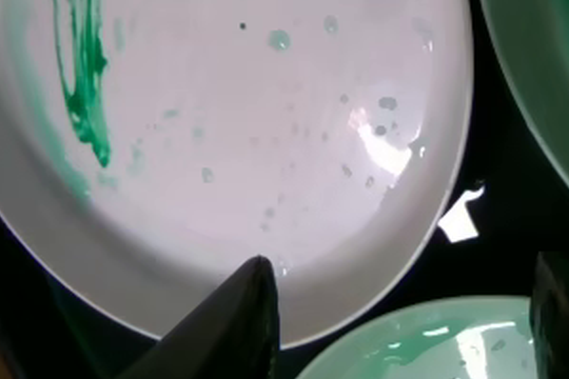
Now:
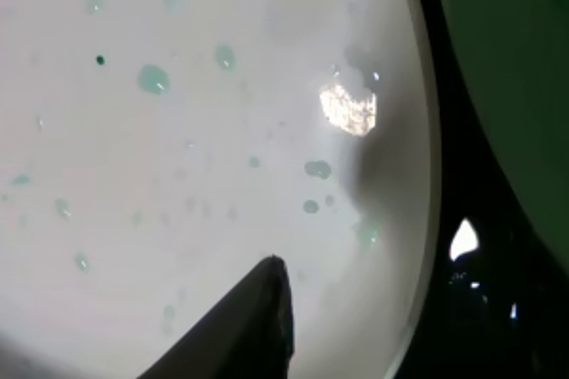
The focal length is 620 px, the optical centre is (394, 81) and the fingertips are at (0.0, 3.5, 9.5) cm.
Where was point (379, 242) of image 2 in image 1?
[425, 155]
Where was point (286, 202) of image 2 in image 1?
[363, 127]
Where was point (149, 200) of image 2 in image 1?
[264, 127]
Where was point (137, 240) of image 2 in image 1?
[252, 158]
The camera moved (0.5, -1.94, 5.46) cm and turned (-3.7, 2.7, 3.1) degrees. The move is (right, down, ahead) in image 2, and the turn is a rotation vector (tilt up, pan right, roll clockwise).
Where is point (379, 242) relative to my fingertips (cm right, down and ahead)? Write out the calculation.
In image 1: (425, 155)
Lens distortion: small
With the camera's turn undone = (425, 155) rotated by (3.7, -2.7, -3.1) degrees = (399, 114)
Shift in y = 114 − 242 = -128 px
Pixels from centre = 114 − 81 = 33 px
Depth = (focal length × move down − pixels from centre × move ahead) ÷ shift = (620 × (-1.94) − 33 × 5.46) ÷ (-128) = (-1202.8 − 180.18) ÷ (-128) = -1382.98 ÷ (-128) = 10.8 cm
Right of the camera = (x − centre x) × depth ÷ focal length = (379 − 394) × 10.8 ÷ 620 = -0.3 cm
Down from the camera = (y − centre y) × depth ÷ focal length = (242 − 81) × 10.8 ÷ 620 = 2.8 cm
From the fingertips = (right, down, depth) − fingertips = (-0.3, 2.8, 10.8) − (0.0, 3.5, 9.5) = (-0.3, -0.7, 1.3) cm
Is that point where the fingertips would close? maybe
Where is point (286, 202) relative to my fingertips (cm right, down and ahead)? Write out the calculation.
In image 1: (363, 127)
Lens distortion: small
With the camera's turn undone = (363, 127) rotated by (3.7, -2.7, -3.1) degrees = (335, 89)
Shift in y = 89 − 202 = -113 px
Pixels from centre = 89 − 81 = 8 px
Depth = (focal length × move down − pixels from centre × move ahead) ÷ shift = (620 × (-1.94) − 8 × 5.46) ÷ (-113) = (-1202.8 − 43.68) ÷ (-113) = -1246.48 ÷ (-113) = 11.0 cm
Right of the camera = (x − centre x) × depth ÷ focal length = (286 − 394) × 11.0 ÷ 620 = -1.9 cm
Down from the camera = (y − centre y) × depth ÷ focal length = (202 − 81) × 11.0 ÷ 620 = 2.1 cm
From the fingertips = (right, down, depth) − fingertips = (-1.9, 2.1, 11.0) − (0.0, 3.5, 9.5) = (-1.9, -1.4, 1.5) cm
Is that point where the fingertips would close? no
